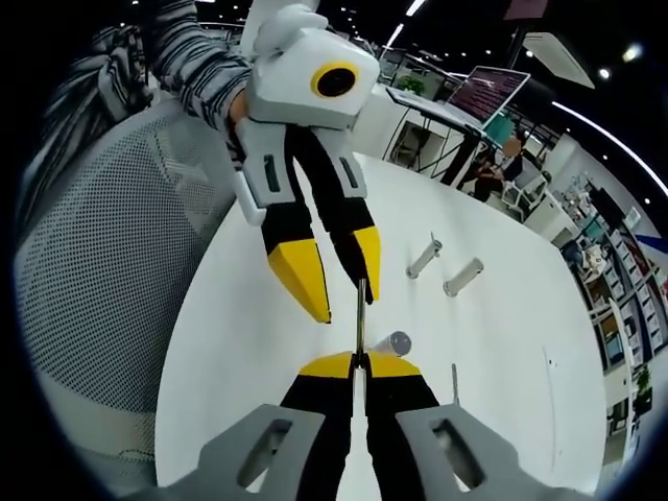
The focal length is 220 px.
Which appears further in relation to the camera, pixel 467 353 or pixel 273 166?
pixel 467 353

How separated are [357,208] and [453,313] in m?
0.215

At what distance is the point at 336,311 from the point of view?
225mm

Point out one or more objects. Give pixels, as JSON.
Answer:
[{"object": "cotter pin", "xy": [362, 311]}]

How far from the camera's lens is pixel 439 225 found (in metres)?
0.391

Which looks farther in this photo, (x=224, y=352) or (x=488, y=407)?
(x=488, y=407)

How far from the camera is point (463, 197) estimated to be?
527 mm

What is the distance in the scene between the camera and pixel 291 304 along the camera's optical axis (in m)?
0.216

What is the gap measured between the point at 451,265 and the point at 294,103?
12.47 inches

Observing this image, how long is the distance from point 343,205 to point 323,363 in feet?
0.311

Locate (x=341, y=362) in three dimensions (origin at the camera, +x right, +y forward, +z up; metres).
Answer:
(-0.003, 0.097, -0.051)

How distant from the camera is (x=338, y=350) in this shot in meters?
0.199

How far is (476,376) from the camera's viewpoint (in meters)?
0.214

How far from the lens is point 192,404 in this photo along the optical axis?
0.397ft

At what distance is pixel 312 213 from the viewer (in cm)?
30.9

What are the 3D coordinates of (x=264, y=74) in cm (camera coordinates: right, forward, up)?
(-4.5, 8.4, 9.8)

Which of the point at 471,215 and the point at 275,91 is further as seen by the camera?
the point at 471,215

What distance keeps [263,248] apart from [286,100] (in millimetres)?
179
